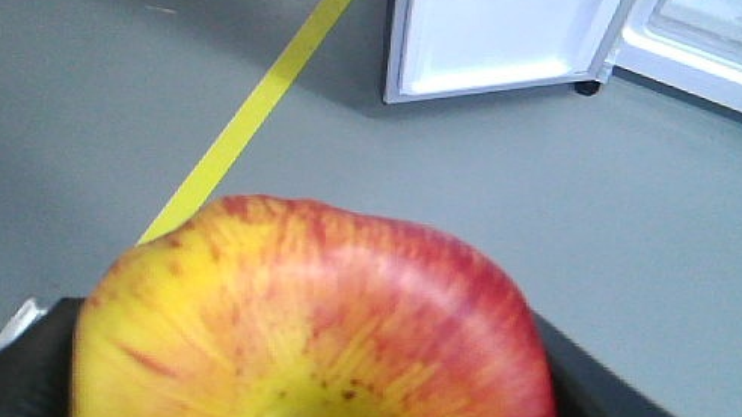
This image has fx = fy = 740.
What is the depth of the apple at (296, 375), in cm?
9.3
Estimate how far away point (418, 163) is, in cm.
133.7
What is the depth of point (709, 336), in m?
1.157
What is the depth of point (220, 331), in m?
0.093
